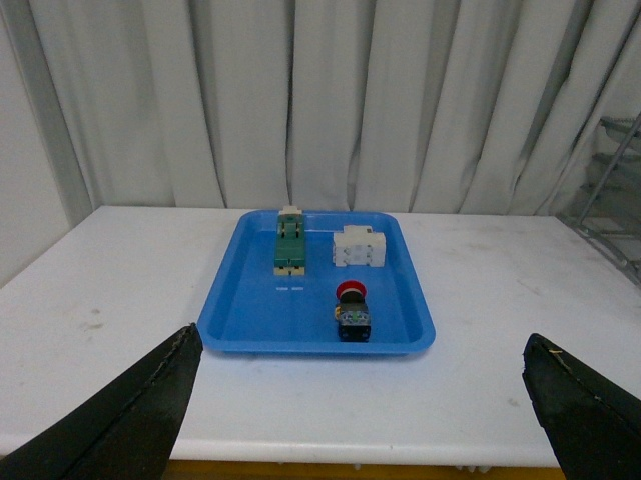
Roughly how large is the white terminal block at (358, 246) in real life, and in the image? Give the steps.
Actual span ≈ 7.4 cm
Edges: (334, 246), (385, 246)
Span in the image = 385 − 334 = 51 px
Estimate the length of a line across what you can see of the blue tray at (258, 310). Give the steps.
Actual span ≈ 25.8 cm
Edges: (214, 281), (418, 284)
Span in the image = √((418 − 214)² + (284 − 281)²) = 204 px
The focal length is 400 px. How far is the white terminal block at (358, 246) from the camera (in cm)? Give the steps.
Depth = focal length × actual span ÷ span in the image = 400 × 7.4 ÷ 51 = 58.0 cm
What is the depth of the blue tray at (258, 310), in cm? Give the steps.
Depth = focal length × actual span ÷ span in the image = 400 × 25.8 ÷ 204 = 50.6 cm
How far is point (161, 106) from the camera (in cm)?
63.3
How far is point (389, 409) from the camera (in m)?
0.385
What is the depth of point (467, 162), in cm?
69.3
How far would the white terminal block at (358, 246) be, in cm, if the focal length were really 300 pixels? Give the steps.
Depth = focal length × actual span ÷ span in the image = 300 × 7.4 ÷ 51 = 43.5 cm
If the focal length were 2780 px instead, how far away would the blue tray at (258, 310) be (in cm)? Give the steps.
Depth = focal length × actual span ÷ span in the image = 2780 × 25.8 ÷ 204 = 351.6 cm
